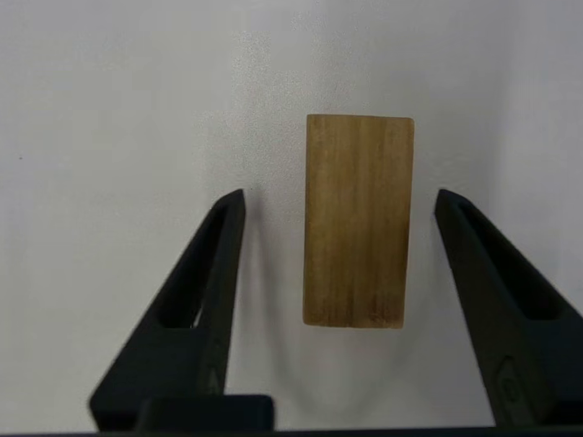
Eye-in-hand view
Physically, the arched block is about 5.6 cm in length.
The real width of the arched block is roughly 2.8 cm.
